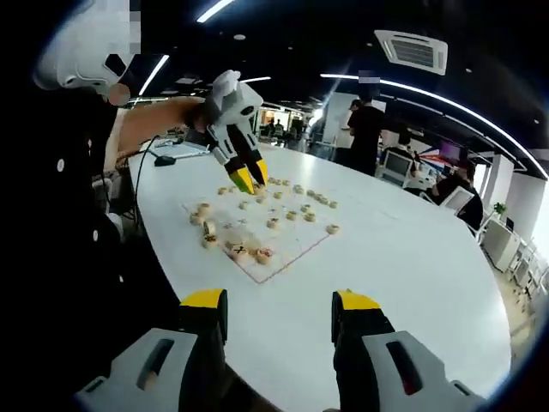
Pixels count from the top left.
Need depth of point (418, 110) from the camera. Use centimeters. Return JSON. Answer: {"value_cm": 323.2}
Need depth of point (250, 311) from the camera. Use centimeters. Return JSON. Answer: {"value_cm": 18.4}
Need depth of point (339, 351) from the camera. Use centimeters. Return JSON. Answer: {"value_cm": 6.1}
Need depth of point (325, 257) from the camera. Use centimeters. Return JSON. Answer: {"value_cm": 29.3}
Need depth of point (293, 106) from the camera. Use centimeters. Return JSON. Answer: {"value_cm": 477.9}
